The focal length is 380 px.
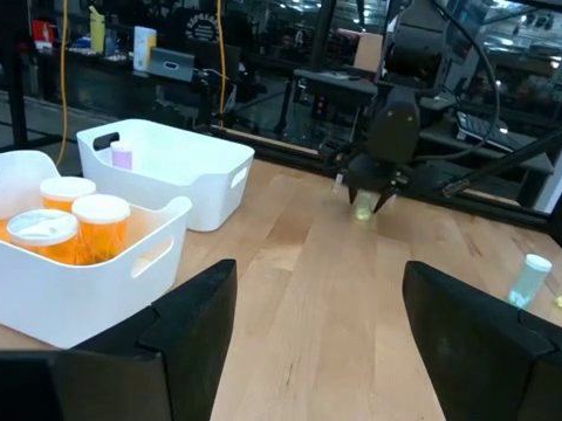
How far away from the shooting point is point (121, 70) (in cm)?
214.9

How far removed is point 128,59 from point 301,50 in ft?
3.81

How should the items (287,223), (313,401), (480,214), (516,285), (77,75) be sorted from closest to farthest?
(313,401), (516,285), (287,223), (480,214), (77,75)

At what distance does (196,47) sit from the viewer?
6.830 ft

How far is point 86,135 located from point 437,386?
506mm

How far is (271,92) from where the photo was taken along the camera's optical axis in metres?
2.69

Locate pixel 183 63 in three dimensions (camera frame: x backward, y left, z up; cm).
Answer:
(-202.8, 51.9, 78.2)

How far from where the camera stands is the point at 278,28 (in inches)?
103.32

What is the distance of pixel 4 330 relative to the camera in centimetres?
28.3

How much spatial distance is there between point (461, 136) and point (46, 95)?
3.55m

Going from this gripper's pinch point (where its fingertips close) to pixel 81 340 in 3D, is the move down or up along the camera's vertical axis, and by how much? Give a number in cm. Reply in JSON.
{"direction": "down", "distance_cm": 7.5}

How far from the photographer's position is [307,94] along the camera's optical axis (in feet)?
4.63

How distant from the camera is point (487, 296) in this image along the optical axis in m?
0.08

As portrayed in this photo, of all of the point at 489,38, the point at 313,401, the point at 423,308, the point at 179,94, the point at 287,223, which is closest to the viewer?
the point at 423,308

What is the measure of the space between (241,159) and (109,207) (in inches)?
7.63

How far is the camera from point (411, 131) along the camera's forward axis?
0.44m

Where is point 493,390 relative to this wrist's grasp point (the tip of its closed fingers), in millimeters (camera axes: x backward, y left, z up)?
(44, -26, -11)

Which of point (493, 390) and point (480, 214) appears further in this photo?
point (480, 214)

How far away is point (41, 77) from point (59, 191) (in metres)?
3.69

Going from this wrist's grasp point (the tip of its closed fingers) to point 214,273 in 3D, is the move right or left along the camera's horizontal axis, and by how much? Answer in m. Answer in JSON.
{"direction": "left", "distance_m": 0.029}

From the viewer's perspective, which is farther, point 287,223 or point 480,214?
point 480,214

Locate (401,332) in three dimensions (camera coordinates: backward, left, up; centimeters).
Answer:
(-36.6, -11.7, -11.9)

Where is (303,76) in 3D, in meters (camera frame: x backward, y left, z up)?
(-1.281, -0.078, 0.452)

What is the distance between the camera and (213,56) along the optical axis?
6.844ft

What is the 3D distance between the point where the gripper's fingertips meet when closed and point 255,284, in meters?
0.29

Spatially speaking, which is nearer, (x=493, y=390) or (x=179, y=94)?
(x=493, y=390)

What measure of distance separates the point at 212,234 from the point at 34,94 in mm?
3747
